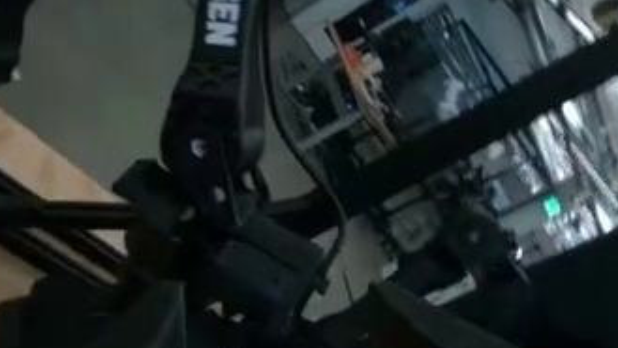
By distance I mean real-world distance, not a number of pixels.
how far away is the spot at pixel column 108, row 196 from the spot at pixel column 432, row 10
Roughly is fine. Answer: 5.5 m
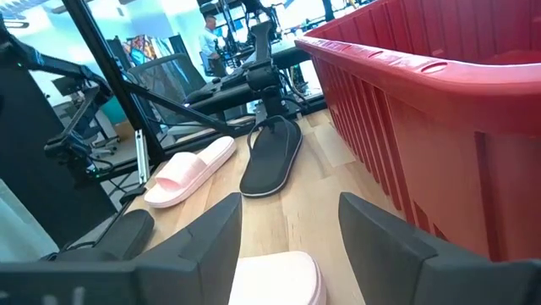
how far away is the spot at pixel column 192, row 187 from the spot at pixel column 377, row 112
Roughly is fine. Answer: 0.4 m
